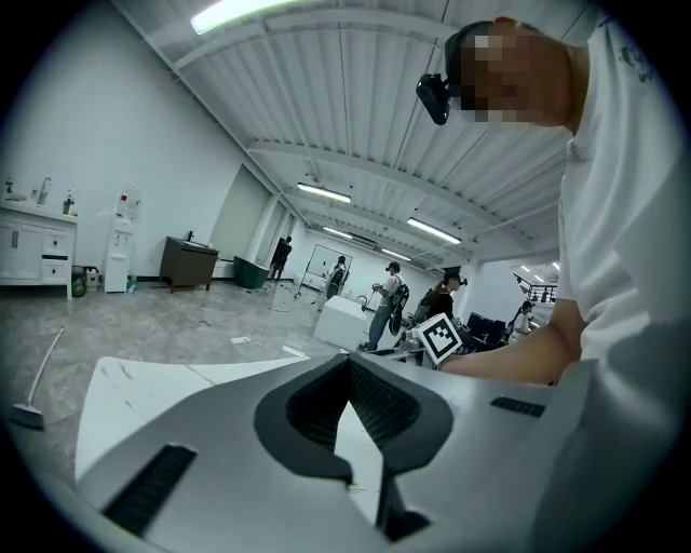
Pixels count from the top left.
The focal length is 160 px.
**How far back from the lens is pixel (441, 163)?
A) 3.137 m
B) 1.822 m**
B) 1.822 m

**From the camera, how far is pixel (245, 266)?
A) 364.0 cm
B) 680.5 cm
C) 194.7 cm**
A) 364.0 cm

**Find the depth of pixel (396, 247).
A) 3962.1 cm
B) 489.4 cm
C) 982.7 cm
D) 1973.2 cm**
B) 489.4 cm

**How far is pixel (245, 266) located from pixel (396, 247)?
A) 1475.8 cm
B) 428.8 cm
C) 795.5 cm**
B) 428.8 cm

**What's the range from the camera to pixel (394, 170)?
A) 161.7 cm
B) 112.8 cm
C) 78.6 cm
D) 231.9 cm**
D) 231.9 cm

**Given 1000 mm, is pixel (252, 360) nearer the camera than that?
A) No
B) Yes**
A) No

